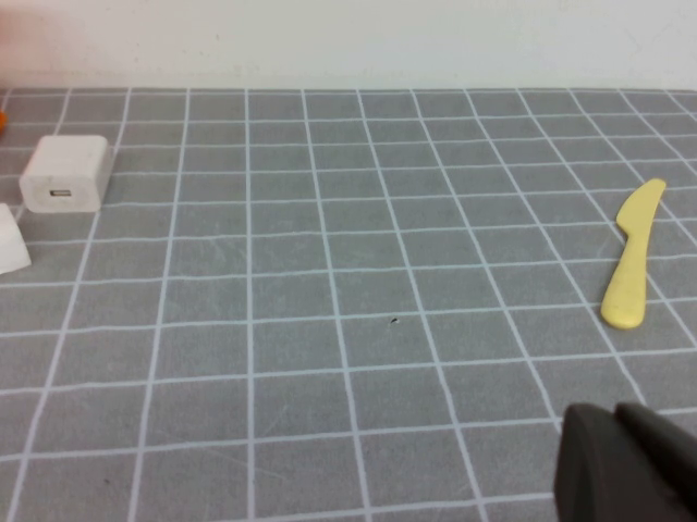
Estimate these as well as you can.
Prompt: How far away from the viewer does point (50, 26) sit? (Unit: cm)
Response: 54.6 cm

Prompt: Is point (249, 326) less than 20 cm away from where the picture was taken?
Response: nope

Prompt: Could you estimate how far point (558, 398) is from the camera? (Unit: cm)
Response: 34.8 cm

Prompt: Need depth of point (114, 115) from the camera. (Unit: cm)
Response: 54.2 cm

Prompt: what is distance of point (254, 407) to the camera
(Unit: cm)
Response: 32.8 cm

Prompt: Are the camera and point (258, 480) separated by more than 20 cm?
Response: yep

